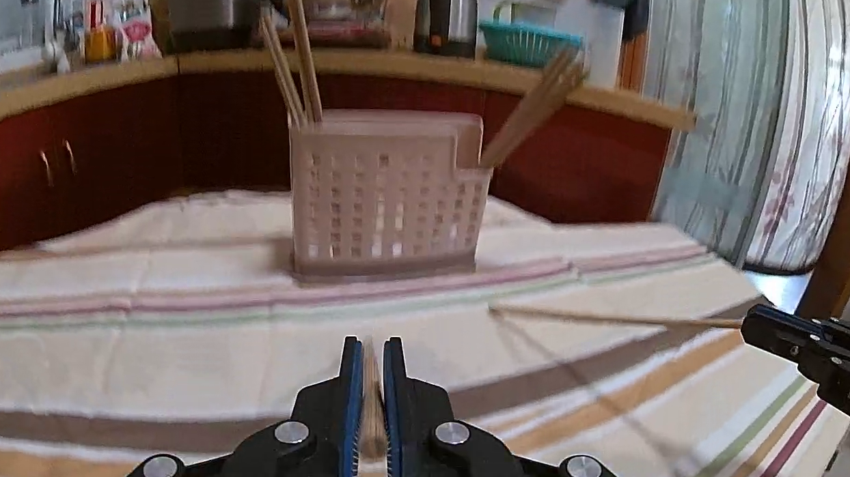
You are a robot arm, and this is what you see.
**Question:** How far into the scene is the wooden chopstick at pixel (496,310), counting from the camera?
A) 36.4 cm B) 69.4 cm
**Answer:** A

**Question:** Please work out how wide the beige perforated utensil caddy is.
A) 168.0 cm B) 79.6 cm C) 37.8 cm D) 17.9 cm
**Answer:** D

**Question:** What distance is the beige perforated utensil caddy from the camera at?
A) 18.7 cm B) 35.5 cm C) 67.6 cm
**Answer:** B

